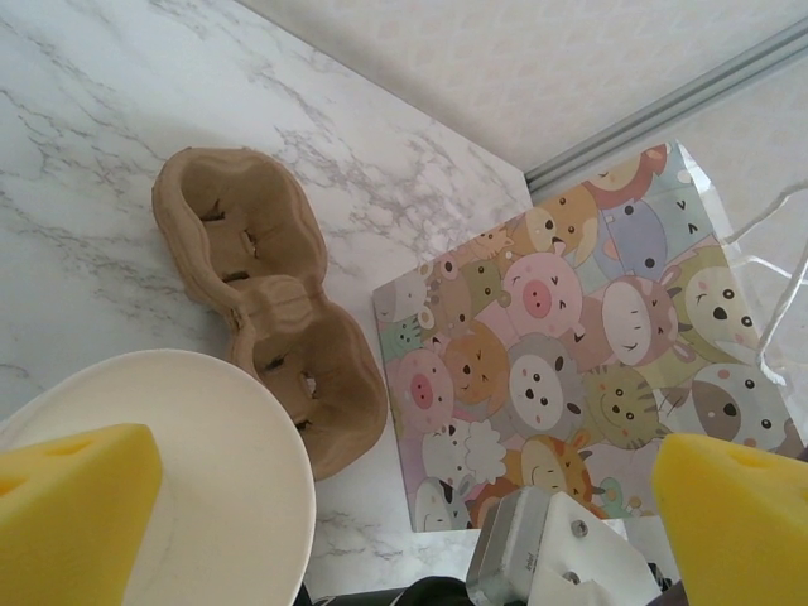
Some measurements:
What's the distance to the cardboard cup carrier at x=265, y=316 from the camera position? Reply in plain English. The depth at the cardboard cup carrier at x=265, y=316 is 11.7 inches.
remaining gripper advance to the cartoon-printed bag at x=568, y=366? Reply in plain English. Looking down the gripper's axis, the fingertips are behind the cartoon-printed bag at x=568, y=366 by 7.6 inches.
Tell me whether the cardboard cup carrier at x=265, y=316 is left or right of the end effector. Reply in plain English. The lateral correction needed for the cardboard cup carrier at x=265, y=316 is to the left.
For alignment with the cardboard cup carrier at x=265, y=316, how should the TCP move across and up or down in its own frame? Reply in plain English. To center the cardboard cup carrier at x=265, y=316 on the tool axis, the gripper moves 3.4 inches to the left and 3.2 inches down.
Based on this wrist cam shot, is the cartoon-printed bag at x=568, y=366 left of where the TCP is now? No
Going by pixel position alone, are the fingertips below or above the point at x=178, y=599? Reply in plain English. In the camera image, the fingertips are above the point at x=178, y=599.
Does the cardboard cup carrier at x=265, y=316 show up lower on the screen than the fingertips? No.
